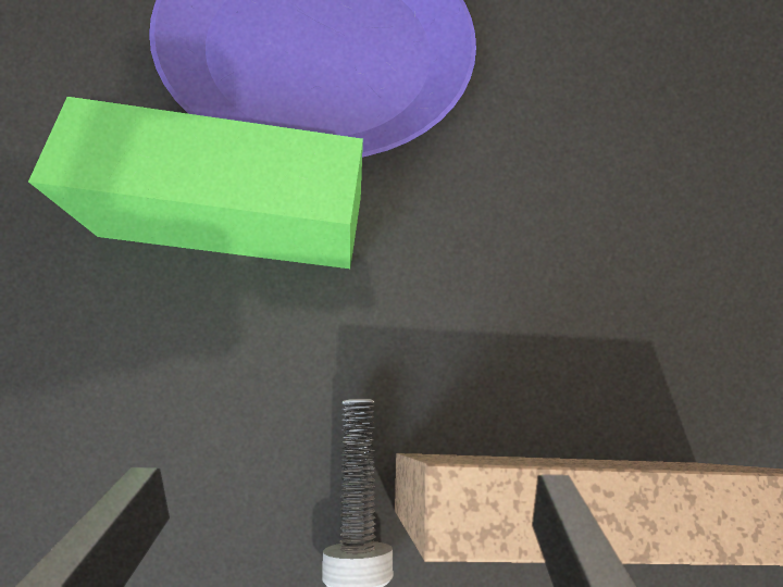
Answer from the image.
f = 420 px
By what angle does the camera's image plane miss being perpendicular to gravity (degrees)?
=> 20°
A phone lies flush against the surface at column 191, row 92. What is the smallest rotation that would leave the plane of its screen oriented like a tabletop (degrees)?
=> 30°
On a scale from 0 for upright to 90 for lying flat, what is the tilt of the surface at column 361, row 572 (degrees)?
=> 85°
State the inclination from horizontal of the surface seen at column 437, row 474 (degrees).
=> 0°
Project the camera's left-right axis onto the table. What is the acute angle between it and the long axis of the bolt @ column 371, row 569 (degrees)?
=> 89°
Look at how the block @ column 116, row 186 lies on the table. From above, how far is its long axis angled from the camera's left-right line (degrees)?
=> 6°
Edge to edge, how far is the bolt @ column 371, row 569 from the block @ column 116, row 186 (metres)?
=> 0.076 meters
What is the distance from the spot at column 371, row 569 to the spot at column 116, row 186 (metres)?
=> 0.198 meters
